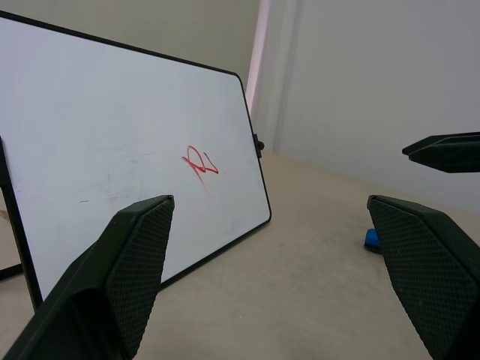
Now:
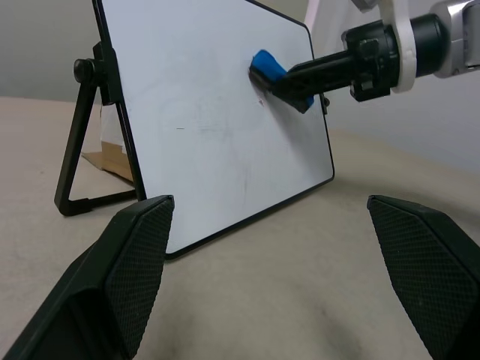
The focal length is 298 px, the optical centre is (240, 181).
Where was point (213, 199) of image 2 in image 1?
hidden
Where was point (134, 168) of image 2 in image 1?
[23, 254]
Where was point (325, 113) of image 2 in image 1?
[259, 157]
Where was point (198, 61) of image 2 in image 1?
[106, 128]
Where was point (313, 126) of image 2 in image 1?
[245, 171]
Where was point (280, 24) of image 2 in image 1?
[205, 76]
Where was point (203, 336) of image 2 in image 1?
out of view
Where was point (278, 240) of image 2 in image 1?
[199, 302]
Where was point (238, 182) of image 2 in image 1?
hidden
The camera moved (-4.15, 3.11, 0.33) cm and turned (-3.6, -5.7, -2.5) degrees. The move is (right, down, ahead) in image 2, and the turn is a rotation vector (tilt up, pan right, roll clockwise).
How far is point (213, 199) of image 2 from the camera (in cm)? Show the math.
Same point in image 1: hidden, so can't triangulate
Depth by eye ≈ 20.8 cm
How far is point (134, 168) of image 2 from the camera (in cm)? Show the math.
Same point in image 1: (23, 254)
Lens distortion: small
Corrected for the turn = (23, 254) rotated by (3.6, 5.7, 2.5) degrees = (65, 222)
Parallax in x = 65 - 134 = -69 px
Pixels from centre = 65 - 240 = -175 px
Depth = (focal length · move right - pixels from centre · move ahead) / parallax = (298 · (-4.15) - (-175) · 0.33) / (-69) = (-1236.7 - (-57.75)) / (-69) = -1178.95 / (-69) = 17.1 cm
